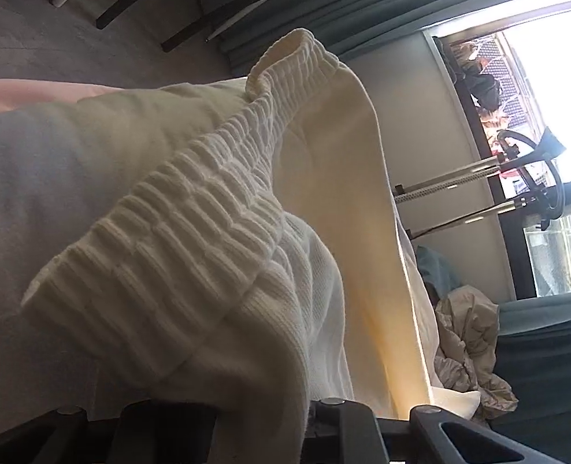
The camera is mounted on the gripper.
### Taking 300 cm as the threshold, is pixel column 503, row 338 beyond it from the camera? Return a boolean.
False

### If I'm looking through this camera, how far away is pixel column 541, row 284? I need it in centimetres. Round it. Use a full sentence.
The camera is separated from pixel column 541, row 284 by 174 cm.

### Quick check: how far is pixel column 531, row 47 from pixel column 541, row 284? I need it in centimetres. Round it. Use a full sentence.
A straight line from pixel column 531, row 47 to pixel column 541, row 284 would be 107 cm long.

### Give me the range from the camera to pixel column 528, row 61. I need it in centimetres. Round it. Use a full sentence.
The camera is separated from pixel column 528, row 61 by 162 cm.

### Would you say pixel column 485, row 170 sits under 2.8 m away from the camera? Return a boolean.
True

